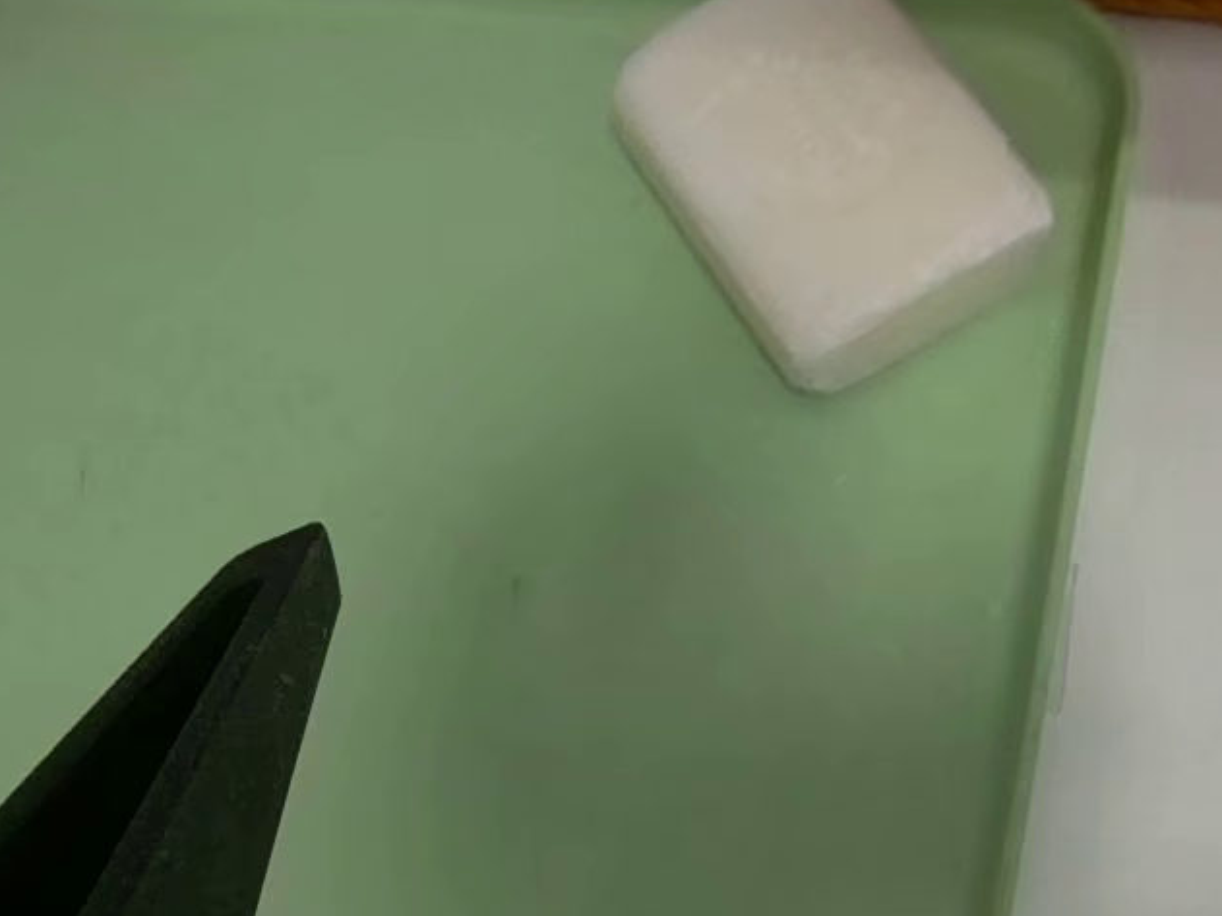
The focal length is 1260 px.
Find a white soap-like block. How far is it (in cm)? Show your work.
Location: (833, 167)
Opposite edges: (699, 255), (956, 78)
Span in pixels = √((956 - 699)² + (255 - 78)²) = 312 px
Real span ≈ 6.1 cm
Distance = focal length · real span / span in pixels = 1260 · 6.1 / 312 = 24.6 cm
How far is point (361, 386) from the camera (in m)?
0.285
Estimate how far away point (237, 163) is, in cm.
31.0
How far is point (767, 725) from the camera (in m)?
0.248
